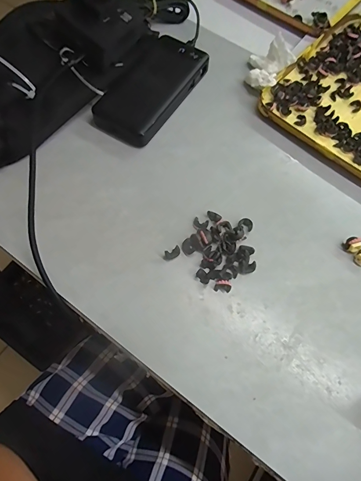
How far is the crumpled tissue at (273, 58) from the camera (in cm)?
40.9
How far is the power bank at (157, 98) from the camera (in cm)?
39.9
